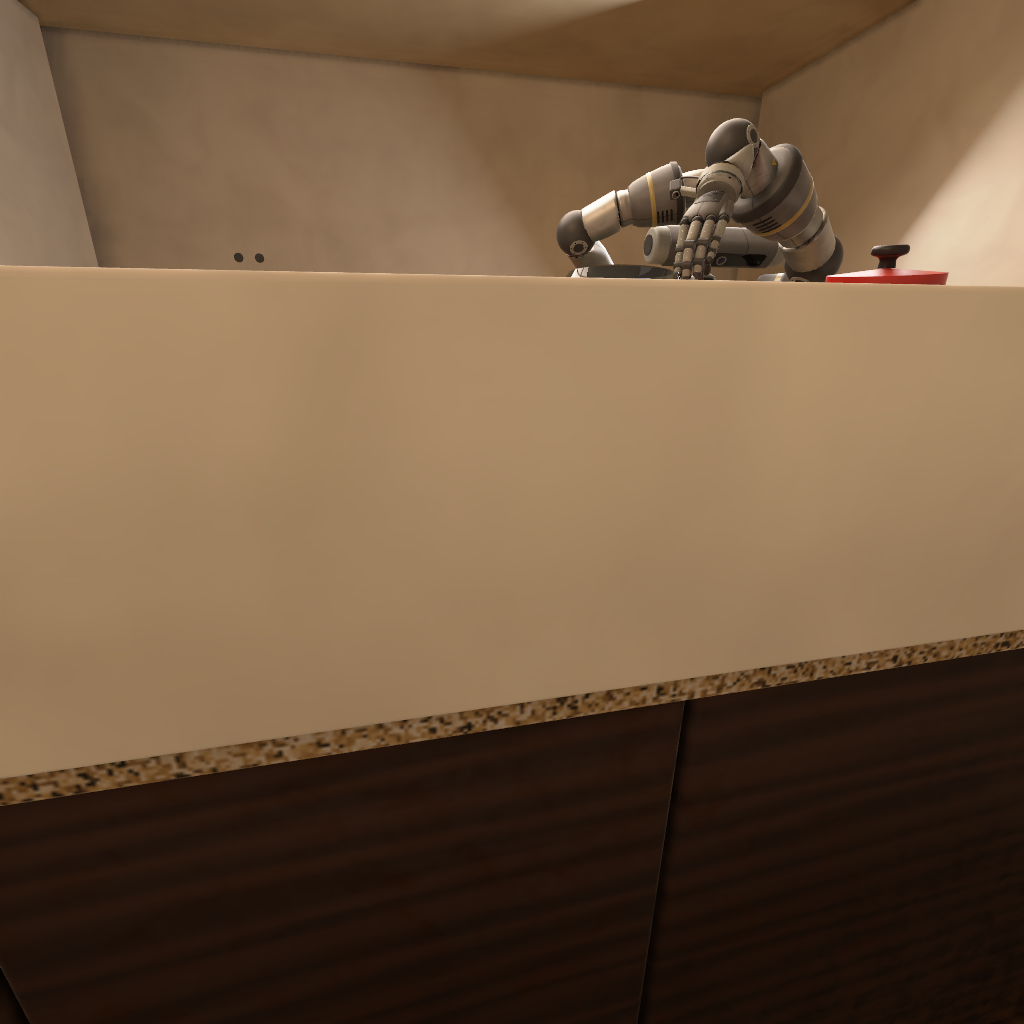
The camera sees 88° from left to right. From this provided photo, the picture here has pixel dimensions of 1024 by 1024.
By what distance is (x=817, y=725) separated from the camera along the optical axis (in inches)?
21.96

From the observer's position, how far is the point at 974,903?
30.22 inches

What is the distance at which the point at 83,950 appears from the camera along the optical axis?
45.4 cm

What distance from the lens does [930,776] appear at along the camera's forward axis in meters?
0.634

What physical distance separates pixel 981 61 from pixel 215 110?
422.8 cm

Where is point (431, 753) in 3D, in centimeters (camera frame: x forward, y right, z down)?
(46.1, -7.0, 21.1)

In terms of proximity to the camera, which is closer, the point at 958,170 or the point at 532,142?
the point at 958,170

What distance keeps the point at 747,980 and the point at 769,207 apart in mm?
1098

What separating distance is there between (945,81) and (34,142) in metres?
4.788

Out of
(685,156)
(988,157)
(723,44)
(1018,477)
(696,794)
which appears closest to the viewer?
(1018,477)

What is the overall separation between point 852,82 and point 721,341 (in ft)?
13.929

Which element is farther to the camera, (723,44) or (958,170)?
(723,44)

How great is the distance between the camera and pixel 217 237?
360.1cm

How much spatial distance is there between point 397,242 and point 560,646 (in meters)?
4.131

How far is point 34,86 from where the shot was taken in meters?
2.904

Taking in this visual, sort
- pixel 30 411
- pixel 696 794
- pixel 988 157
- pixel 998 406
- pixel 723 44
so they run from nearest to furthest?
1. pixel 30 411
2. pixel 998 406
3. pixel 696 794
4. pixel 988 157
5. pixel 723 44

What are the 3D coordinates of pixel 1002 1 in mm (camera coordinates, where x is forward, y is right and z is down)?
(2393, 2226, -2317)

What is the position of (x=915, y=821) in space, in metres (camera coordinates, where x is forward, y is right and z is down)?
(0.661, 0.505, 0.388)

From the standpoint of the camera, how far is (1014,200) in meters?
2.401

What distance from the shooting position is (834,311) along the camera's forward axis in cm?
32.2

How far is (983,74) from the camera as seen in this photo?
2.488 meters

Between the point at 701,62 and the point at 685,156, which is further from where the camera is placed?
the point at 685,156

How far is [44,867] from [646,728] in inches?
20.18
